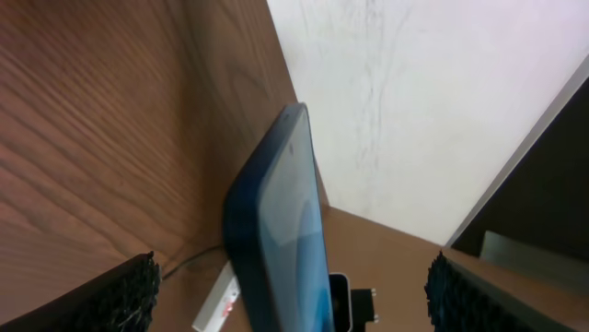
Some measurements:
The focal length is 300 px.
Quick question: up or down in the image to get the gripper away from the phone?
Down
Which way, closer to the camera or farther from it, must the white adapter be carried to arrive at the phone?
Closer
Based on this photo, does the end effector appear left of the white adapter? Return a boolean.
False
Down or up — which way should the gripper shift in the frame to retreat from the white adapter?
Up
